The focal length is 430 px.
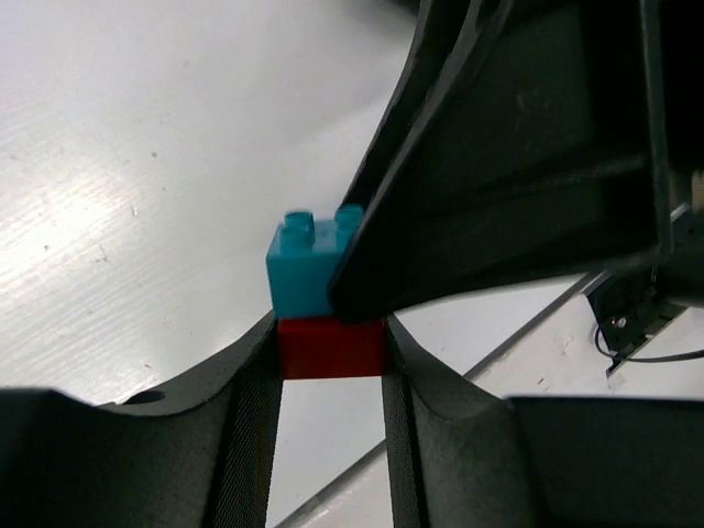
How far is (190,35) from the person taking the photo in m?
0.282

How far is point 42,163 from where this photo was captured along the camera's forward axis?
0.260 meters

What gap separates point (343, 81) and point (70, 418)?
320 millimetres

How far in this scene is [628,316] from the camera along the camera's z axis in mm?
431

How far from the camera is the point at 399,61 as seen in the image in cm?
33.3

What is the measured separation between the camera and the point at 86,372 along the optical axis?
28.0cm

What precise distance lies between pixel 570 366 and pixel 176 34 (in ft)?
1.425

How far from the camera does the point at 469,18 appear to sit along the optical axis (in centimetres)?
8.9

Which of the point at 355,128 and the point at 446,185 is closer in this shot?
the point at 446,185

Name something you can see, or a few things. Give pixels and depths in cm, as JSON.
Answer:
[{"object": "red brick", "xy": [330, 347], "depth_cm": 12.8}, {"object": "cyan brick", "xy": [299, 270], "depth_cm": 11.7}]

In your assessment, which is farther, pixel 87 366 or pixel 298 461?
pixel 298 461

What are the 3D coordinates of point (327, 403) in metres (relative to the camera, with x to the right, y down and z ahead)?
(-0.018, 0.108, 0.339)

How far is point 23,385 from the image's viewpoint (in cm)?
27.6

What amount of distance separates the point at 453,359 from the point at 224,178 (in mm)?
239

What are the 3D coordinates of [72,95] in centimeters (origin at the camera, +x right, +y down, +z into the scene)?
(-17.2, -10.6, 26.2)

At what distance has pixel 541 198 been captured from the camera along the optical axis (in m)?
0.099

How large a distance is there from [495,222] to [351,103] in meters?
0.251

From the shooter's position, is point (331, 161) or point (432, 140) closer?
point (432, 140)
